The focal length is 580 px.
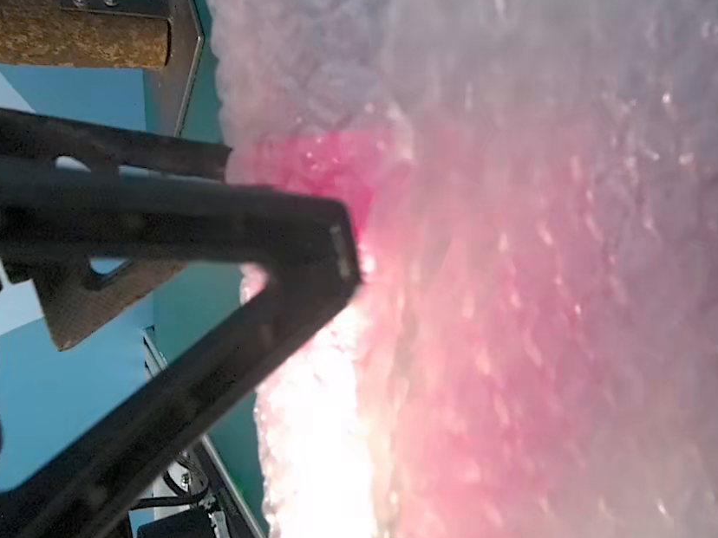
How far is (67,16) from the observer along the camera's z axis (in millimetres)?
442

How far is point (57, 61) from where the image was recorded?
1.482ft

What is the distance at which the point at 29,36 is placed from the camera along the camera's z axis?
0.433 meters

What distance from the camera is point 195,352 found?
0.080 m

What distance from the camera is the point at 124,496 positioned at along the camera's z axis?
0.243 ft

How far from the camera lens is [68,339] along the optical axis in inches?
6.11

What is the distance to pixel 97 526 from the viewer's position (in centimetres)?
7.3

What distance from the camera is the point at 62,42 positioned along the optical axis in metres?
0.443
